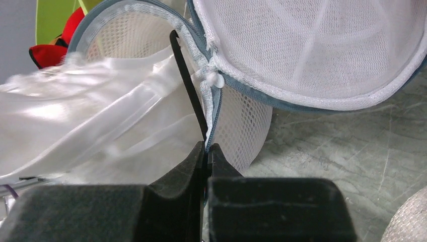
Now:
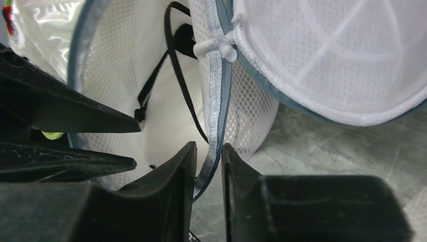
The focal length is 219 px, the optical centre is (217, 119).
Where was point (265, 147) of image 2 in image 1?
[261, 158]
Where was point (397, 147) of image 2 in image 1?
[386, 154]
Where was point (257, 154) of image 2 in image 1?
[254, 164]
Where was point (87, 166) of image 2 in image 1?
moved
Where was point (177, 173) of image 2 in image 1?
on the gripper
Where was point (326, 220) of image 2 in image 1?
on the gripper
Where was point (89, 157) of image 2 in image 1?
moved
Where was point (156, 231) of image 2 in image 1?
on the gripper
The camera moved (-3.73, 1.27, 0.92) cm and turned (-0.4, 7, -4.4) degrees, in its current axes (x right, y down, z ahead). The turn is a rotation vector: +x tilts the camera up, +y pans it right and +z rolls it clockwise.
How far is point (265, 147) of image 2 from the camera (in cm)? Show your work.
Match in image 1: (261, 158)
Lens distortion: small
Corrected for the turn = (261, 158) rotated by (0.4, -7, 4.4) degrees = (231, 158)
Disparity in x = 231 - 265 = -34 px
Pixels from centre = 231 - 217 = 14 px
Depth = (focal length * move right - pixels from centre * move ahead) / disparity = (219 * (-3.73) - 14 * 0.92) / (-34) = (-816.87 - 12.88) / (-34) = -829.75 / (-34) = 24.4 cm
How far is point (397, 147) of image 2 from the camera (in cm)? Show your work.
Match in image 1: (386, 154)
Lens distortion: small
Corrected for the turn = (386, 154) rotated by (0.4, -7, 4.4) degrees = (344, 161)
Disparity in x = 344 - 397 = -53 px
Pixels from centre = 344 - 217 = 127 px
Depth = (focal length * move right - pixels from centre * move ahead) / disparity = (219 * (-3.73) - 127 * 0.92) / (-53) = (-816.87 - 116.84) / (-53) = -933.71 / (-53) = 17.6 cm
